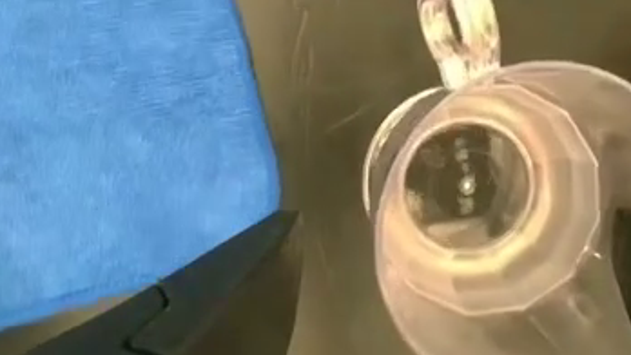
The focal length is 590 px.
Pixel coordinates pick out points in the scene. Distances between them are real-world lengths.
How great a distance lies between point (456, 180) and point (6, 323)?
0.148m

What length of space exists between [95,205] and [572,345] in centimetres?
14.6

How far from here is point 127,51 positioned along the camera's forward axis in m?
0.191

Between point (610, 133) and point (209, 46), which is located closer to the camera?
point (610, 133)

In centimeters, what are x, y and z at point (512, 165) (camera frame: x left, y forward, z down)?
(-6.3, 18.0, -0.4)

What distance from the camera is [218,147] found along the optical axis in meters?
0.194

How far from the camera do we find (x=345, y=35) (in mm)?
193

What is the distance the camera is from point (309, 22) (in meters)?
0.192

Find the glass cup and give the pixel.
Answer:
(485, 212)

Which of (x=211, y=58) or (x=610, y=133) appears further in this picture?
(x=211, y=58)

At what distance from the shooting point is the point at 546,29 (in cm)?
19.1

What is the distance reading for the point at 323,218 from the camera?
200mm

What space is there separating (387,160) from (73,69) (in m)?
0.102

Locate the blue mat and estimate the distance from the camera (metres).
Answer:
(24,60), 0.191 metres

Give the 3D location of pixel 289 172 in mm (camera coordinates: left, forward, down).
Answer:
(8, 198, -2)

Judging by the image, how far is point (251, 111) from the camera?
194 millimetres

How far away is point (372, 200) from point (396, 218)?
11mm

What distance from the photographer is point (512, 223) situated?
0.183 meters
